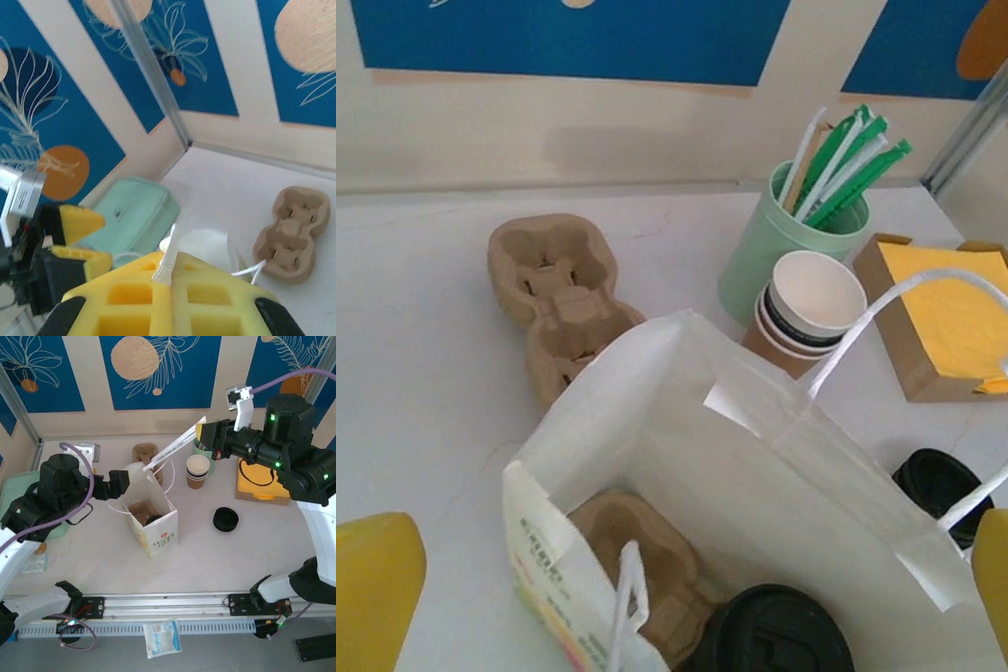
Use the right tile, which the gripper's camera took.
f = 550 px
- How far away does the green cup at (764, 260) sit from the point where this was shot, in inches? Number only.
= 21.2
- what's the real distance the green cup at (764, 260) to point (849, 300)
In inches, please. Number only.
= 3.8
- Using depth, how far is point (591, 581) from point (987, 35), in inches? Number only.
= 32.5
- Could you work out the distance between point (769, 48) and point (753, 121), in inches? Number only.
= 3.8
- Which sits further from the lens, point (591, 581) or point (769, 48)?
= point (769, 48)
